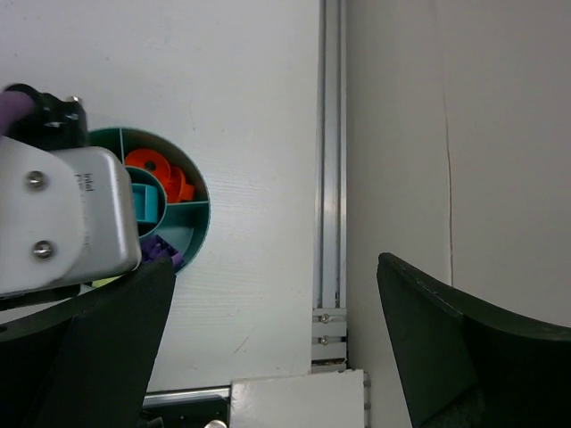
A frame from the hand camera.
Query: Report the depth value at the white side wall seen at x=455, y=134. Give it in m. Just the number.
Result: 0.412
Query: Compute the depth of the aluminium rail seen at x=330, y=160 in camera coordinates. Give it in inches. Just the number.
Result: 20.9
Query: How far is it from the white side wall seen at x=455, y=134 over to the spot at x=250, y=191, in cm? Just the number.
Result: 25.8
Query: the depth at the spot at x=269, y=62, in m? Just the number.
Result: 0.495
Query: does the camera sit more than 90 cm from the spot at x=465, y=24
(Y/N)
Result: N
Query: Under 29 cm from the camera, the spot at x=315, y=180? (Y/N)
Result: N
